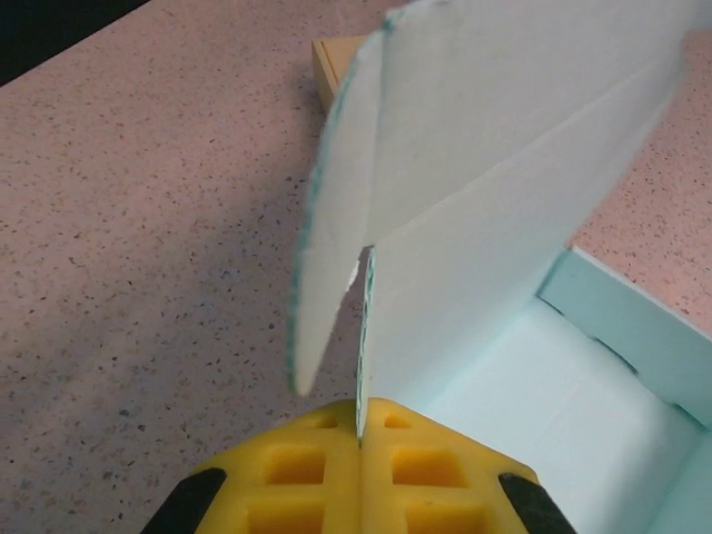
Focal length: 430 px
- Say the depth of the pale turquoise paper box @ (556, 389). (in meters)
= 0.215
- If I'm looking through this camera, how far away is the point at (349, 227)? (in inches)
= 2.4
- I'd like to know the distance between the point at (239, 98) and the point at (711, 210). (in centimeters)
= 35.2
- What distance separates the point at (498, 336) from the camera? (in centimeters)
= 22.9
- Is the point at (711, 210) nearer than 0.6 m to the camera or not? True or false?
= true
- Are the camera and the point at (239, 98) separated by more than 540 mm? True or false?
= false
